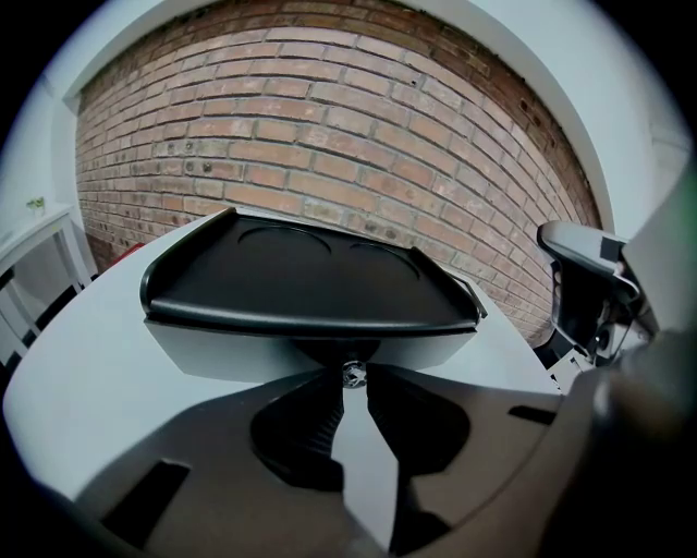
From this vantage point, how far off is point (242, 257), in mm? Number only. 115
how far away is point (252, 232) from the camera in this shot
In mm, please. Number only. 140
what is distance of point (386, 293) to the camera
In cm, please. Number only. 13.0
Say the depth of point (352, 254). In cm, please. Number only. 16.0
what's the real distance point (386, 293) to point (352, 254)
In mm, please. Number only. 54
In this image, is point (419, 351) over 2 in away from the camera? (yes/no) yes
